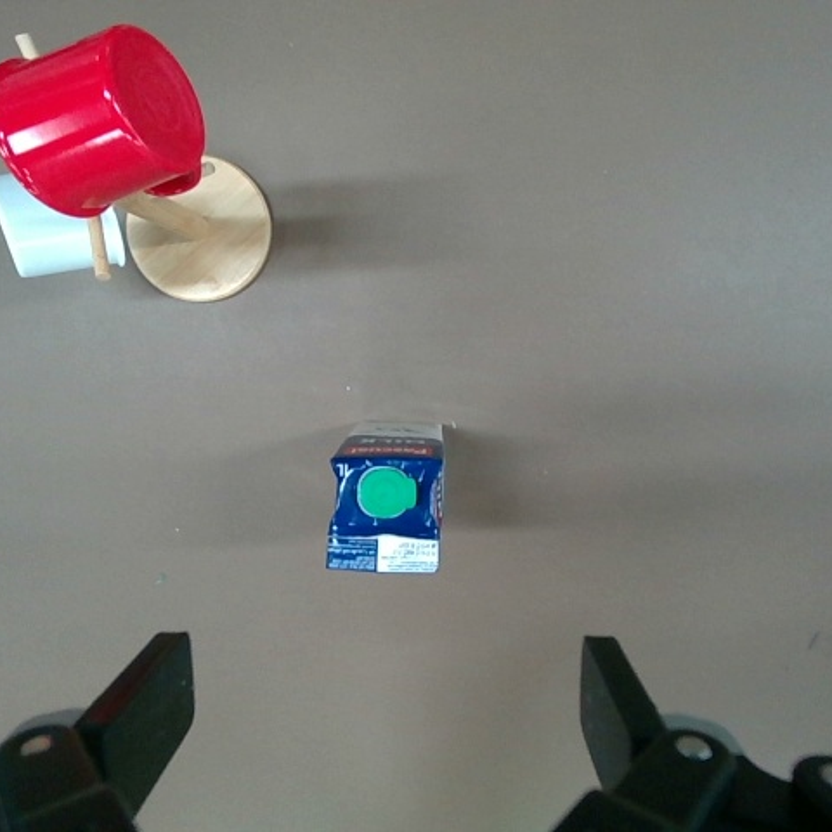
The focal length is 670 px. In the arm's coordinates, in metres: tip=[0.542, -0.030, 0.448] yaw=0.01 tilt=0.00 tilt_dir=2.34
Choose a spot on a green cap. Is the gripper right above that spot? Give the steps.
Green cap: at (385, 489)
Spot straight below the gripper: (413, 487)
Gap right in the picture ≈ -0.017 m
Gap up in the picture ≈ -0.001 m
Picture right, in the arm's axes = (cos(yaw), sin(yaw)) = (cos(0.01), sin(0.01)) = (1.000, 0.010)
Picture up, in the arm's axes = (-sin(yaw), cos(yaw)) = (-0.010, 1.000)
Move = gap right * picture right + gap up * picture up = -0.017 * (1.000, 0.010) + (-0.001) * (-0.010, 1.000) = (-0.017, -0.001) m
Target = tip + move = (0.542, -0.030) + (-0.017, -0.001) = (0.525, -0.031) m
Distance to move = sqrt((-0.017)^2 + (-0.001)^2) = 0.017 m
Lined up (within 0.02 m)? 0.017 < 0.02, so yes
